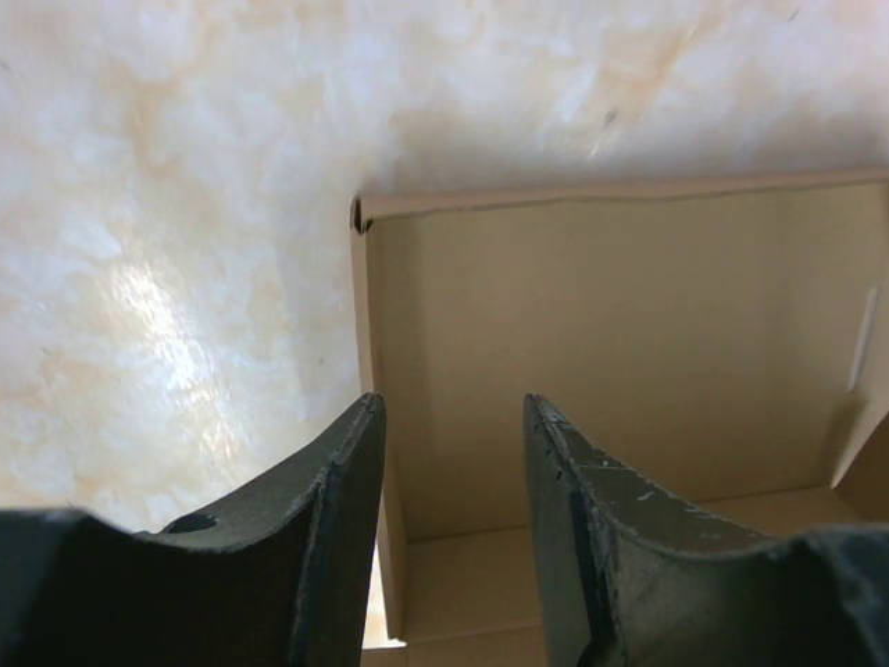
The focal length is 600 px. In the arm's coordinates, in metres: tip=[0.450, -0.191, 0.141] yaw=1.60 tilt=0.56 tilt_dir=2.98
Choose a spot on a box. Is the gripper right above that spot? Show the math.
Box: pixel (760, 323)
Going straight down, the gripper lands at: (419, 290)
Offset right in the picture ≈ 0.171 m
Offset up in the picture ≈ -0.024 m
Picture right, in the arm's axes = (cos(yaw), sin(yaw)) = (cos(1.60), sin(1.60)) = (-0.029, 1.000)
Picture up, in the arm's axes = (-sin(yaw), cos(yaw)) = (-1.000, -0.029)
Move = offset right × picture right + offset up × picture up = 0.171 × (-0.029, 1.000) + (-0.024) × (-1.000, -0.029) = (0.019, 0.172) m
New position = tip + move = (0.450, -0.191) + (0.019, 0.172) = (0.469, -0.019) m
Distance to move = √(0.019² + 0.172²) = 0.173 m
Lined up (within 0.02 m)? 0.173 ≥ 0.02, so no
